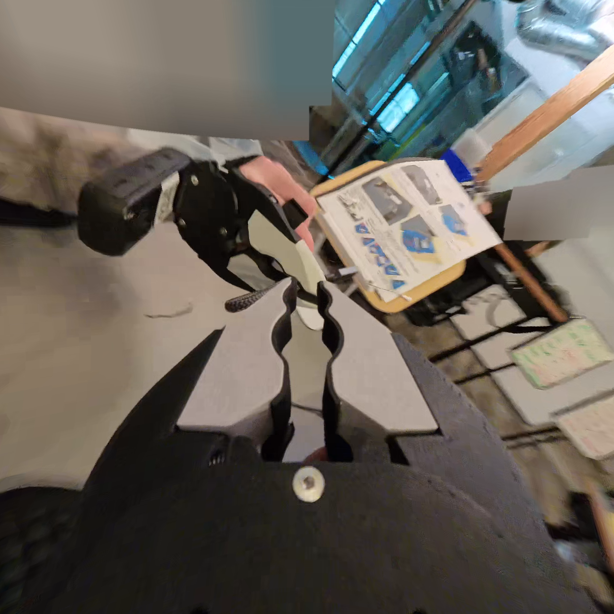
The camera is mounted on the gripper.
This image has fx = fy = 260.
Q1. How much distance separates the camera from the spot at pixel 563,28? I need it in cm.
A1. Somewhere near 238.4 centimetres.

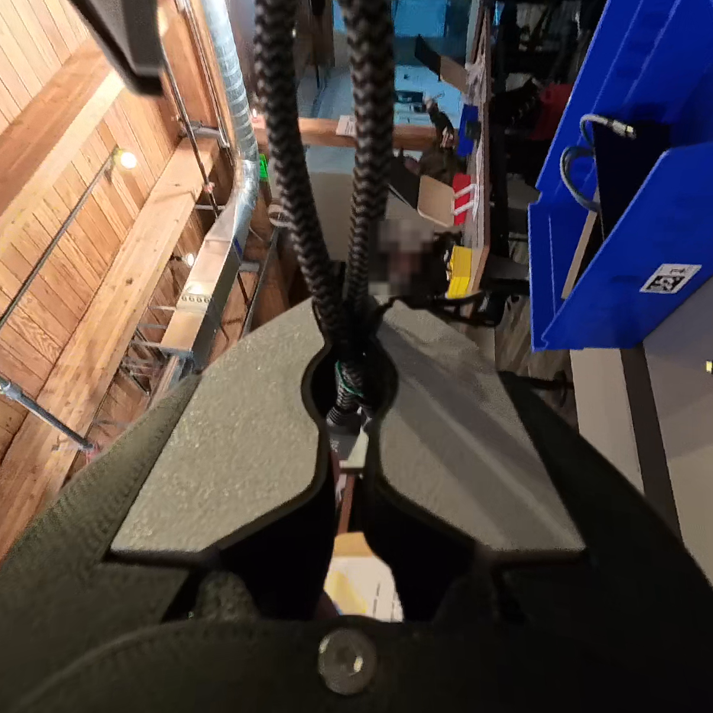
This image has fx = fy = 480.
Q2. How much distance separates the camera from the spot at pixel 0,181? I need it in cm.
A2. Somewhere near 244.4 centimetres.

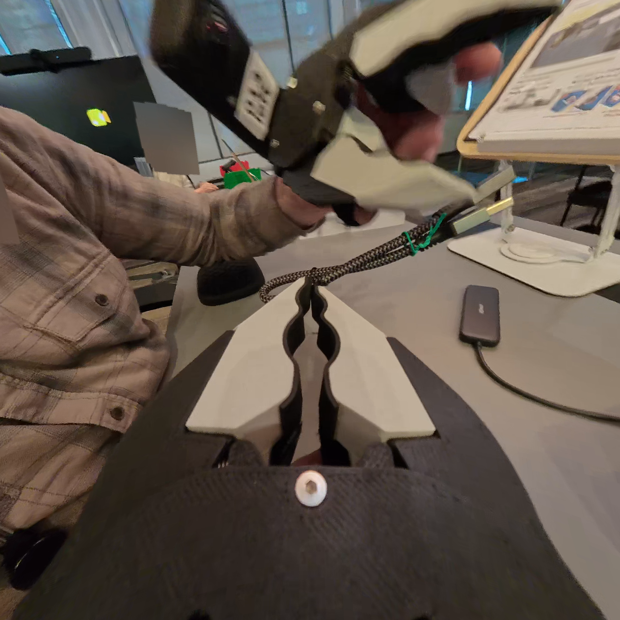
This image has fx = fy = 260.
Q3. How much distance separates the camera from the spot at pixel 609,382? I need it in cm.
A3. Somewhere near 24.1 centimetres.

